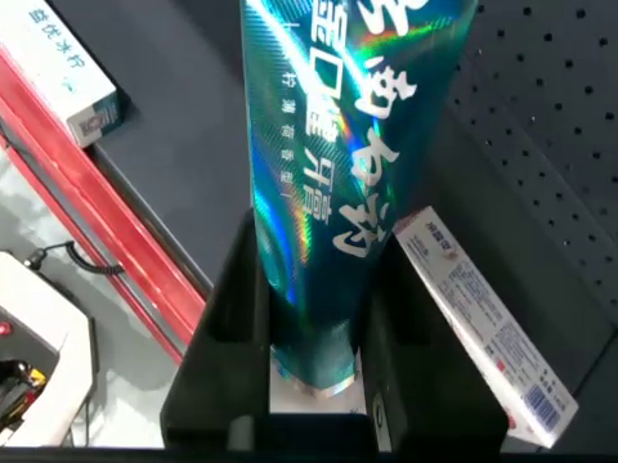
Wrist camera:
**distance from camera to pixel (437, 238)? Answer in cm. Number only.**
32.9

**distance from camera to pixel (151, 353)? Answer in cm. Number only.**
112.8

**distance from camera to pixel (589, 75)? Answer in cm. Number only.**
36.1

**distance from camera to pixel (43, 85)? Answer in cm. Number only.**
26.3

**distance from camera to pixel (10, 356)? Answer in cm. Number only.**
84.9

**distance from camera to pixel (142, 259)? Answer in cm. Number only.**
32.2

